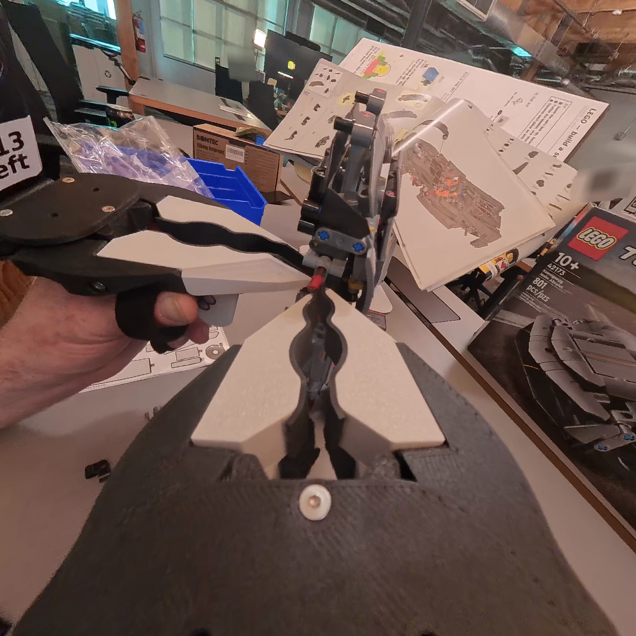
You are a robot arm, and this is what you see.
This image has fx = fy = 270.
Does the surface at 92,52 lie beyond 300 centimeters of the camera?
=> yep
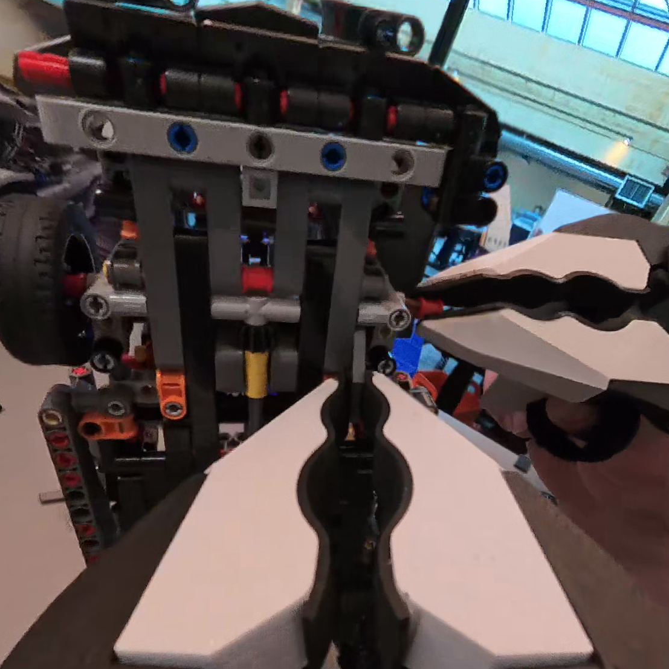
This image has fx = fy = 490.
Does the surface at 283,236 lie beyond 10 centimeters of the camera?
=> yep
